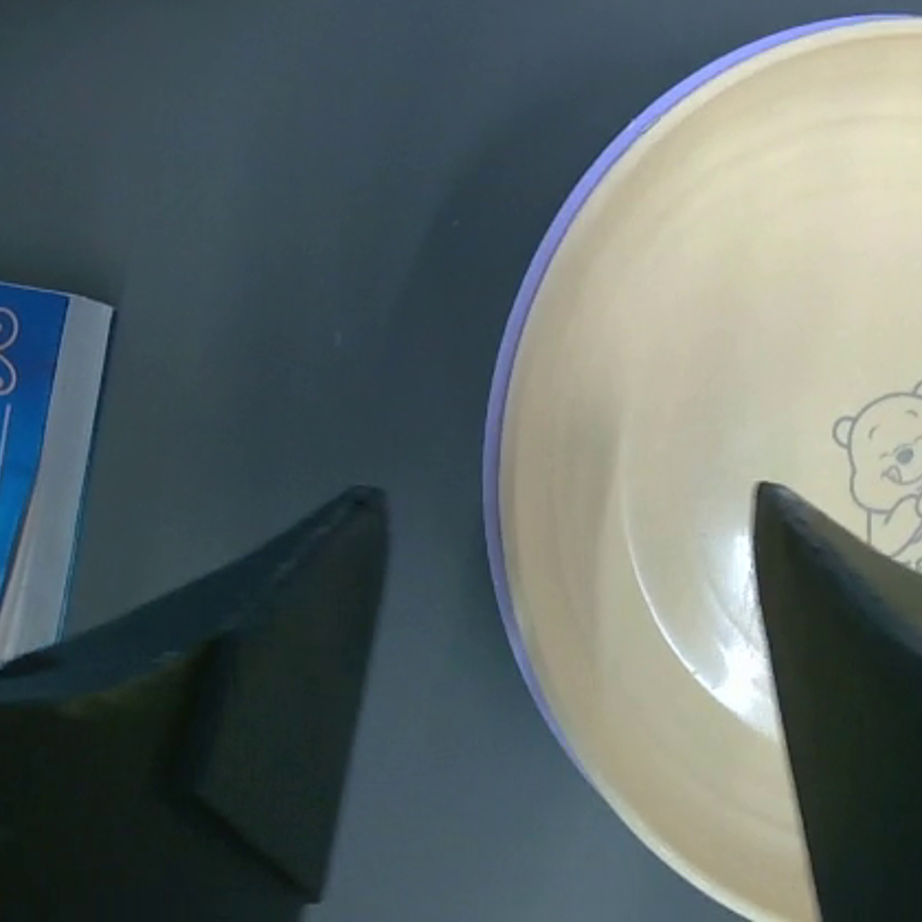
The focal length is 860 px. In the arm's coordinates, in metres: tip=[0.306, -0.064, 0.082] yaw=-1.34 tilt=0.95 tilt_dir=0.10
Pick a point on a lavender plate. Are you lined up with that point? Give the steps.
Lavender plate: pixel (508, 396)
Going straight down, the gripper lands at: (542, 498)
Error right in the picture ≈ -0.007 m
Error up in the picture ≈ 0.021 m
Picture right, in the arm's axes = (cos(yaw), sin(yaw)) = (cos(-1.34), sin(-1.34)) = (0.229, -0.973)
Picture up, in the arm's axes = (-sin(yaw), cos(yaw)) = (0.973, 0.229)
Move = error right × picture right + error up × picture up = -0.007 × (0.229, -0.973) + 0.021 × (0.973, 0.229) = (0.019, 0.012) m
Goal = tip + move = (0.306, -0.064) + (0.019, 0.012) = (0.325, -0.052) m
Length of the move = √(0.019² + 0.012²) = 0.022 m
Lined up (within 0.02 m)? 0.022 ≥ 0.02, so no
